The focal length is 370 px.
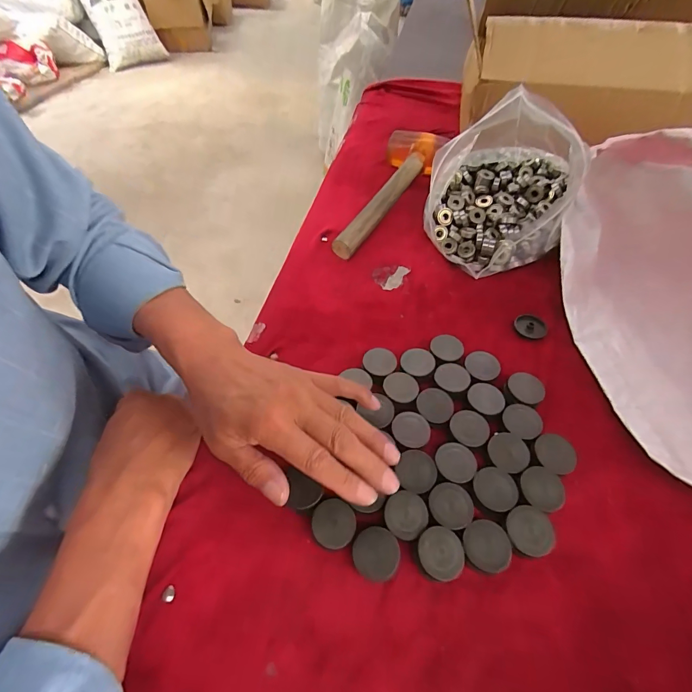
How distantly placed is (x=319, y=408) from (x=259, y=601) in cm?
13.5

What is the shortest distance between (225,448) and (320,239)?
32.5 cm

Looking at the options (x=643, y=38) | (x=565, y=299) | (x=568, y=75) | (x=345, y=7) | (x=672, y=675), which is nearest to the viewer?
(x=672, y=675)

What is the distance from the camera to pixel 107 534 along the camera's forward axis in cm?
24.0

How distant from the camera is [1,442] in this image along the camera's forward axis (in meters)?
0.242

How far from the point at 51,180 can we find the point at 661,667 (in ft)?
1.799

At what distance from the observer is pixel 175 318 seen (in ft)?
1.001

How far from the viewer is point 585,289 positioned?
0.417 metres

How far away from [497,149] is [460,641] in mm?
524

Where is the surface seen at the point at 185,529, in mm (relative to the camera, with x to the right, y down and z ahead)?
(-122, 140, 290)

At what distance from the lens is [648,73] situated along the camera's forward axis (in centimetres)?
60.7

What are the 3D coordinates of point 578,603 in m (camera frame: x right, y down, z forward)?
(0.160, 0.177, 0.261)

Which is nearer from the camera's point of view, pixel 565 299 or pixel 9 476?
pixel 9 476

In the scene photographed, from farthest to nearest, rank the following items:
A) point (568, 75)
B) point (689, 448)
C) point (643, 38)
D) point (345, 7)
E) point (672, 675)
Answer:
point (345, 7), point (568, 75), point (643, 38), point (689, 448), point (672, 675)

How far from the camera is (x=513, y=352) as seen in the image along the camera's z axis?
38.1cm

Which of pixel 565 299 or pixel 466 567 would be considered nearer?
pixel 466 567

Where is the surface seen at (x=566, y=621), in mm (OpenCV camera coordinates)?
(149, 185, 255)

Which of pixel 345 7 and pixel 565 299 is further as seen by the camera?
pixel 345 7

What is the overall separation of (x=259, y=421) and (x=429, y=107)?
772mm

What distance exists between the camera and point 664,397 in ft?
1.137

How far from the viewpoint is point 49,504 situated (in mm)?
289

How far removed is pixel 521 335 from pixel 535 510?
7.20 inches

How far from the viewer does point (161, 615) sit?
0.849 feet
